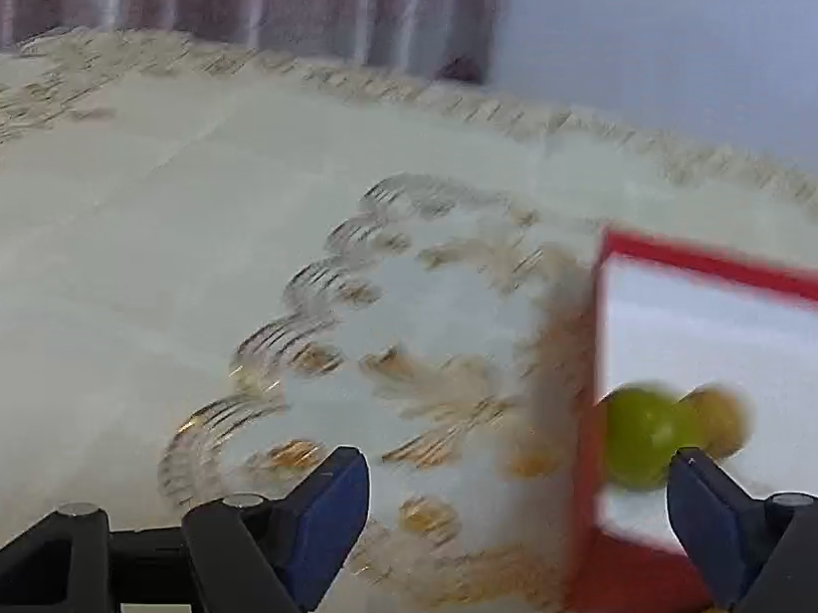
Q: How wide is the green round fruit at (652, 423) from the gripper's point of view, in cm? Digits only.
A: 3.1
